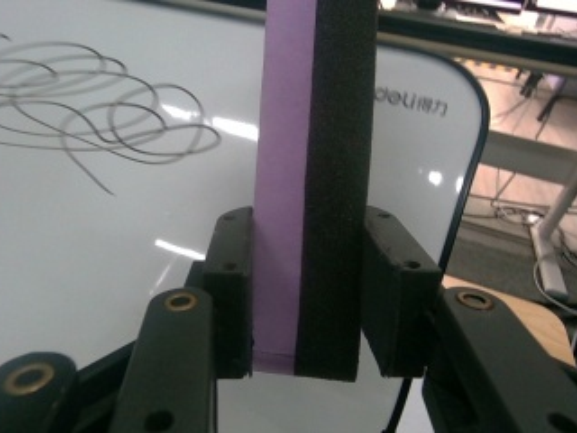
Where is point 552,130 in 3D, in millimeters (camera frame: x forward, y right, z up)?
(1991, 1300, 423)

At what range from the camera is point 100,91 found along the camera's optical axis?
0.628 ft

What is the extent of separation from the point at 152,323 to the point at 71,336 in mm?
142

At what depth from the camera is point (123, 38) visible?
194mm

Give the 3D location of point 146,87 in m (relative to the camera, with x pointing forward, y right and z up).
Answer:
(0.188, -0.069, 0.063)

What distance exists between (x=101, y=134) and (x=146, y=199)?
0.140 feet

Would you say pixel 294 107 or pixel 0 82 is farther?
pixel 0 82

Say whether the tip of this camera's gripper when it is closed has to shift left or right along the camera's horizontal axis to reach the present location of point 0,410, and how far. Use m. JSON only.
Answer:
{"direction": "left", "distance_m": 0.039}

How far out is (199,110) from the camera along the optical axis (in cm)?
18.1

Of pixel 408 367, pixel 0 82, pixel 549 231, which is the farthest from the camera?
pixel 549 231

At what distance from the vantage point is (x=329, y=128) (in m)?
0.096

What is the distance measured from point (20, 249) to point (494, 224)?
1869 millimetres

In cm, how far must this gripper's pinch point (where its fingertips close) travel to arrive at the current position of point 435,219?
6.7

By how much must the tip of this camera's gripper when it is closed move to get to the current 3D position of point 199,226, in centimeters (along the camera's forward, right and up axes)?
(6.0, -4.3, 0.2)

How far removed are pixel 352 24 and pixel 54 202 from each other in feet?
0.538

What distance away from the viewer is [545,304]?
55.86 inches

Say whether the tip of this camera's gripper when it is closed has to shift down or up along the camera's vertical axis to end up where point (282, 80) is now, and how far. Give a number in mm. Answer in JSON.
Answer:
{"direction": "up", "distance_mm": 40}

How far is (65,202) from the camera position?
0.185 m

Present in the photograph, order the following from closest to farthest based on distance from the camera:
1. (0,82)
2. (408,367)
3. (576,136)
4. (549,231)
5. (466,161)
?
1. (408,367)
2. (466,161)
3. (0,82)
4. (549,231)
5. (576,136)

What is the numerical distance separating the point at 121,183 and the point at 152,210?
0.070 ft

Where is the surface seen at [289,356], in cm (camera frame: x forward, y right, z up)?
(9.7, 0.0, -3.5)

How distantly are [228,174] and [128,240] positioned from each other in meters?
0.056

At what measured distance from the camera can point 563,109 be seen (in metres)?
2.195

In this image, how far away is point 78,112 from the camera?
192mm

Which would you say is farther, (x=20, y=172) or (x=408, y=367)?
(x=20, y=172)

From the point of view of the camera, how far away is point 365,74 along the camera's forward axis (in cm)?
9.6

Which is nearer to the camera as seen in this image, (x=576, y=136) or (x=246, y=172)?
(x=246, y=172)
